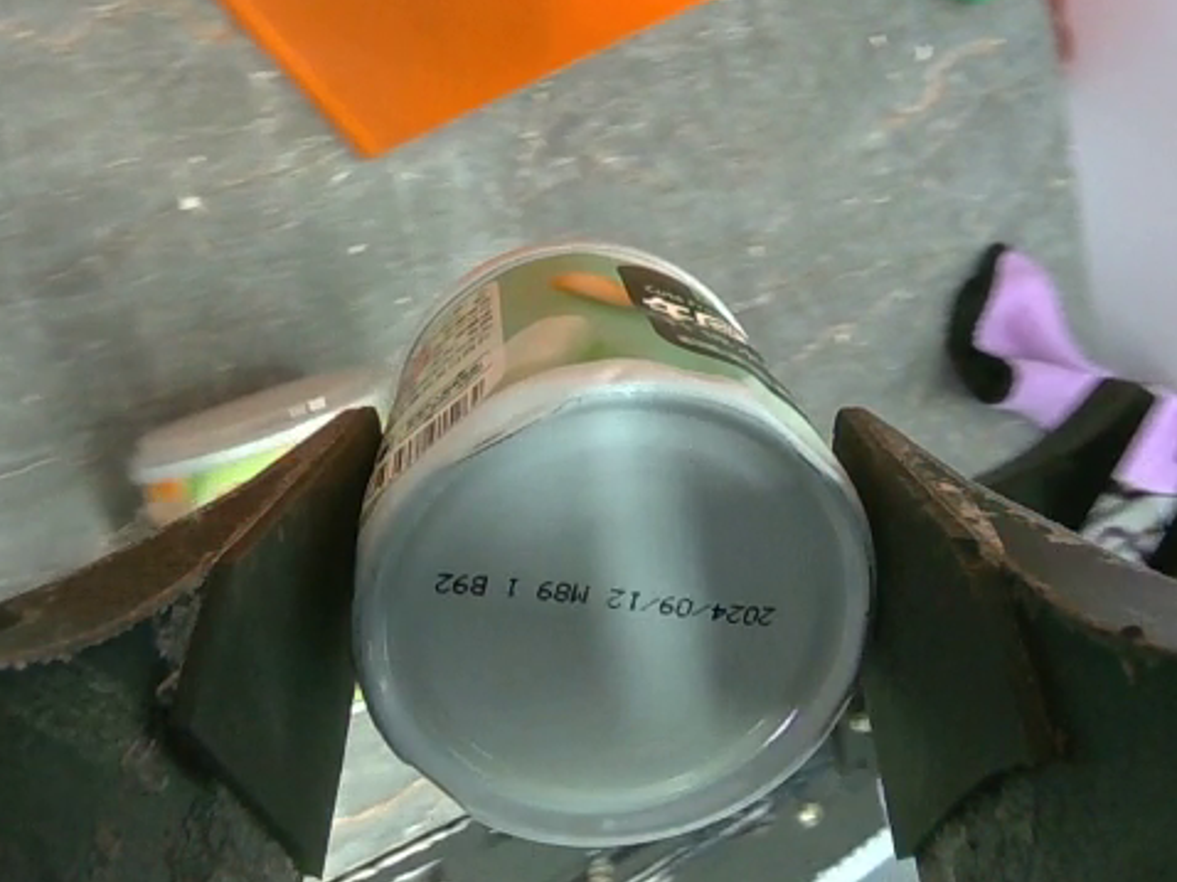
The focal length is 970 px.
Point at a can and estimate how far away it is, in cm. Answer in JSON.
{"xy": [203, 454], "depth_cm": 25.6}
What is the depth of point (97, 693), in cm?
6.8
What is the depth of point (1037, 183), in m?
0.687
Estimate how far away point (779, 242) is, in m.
0.504
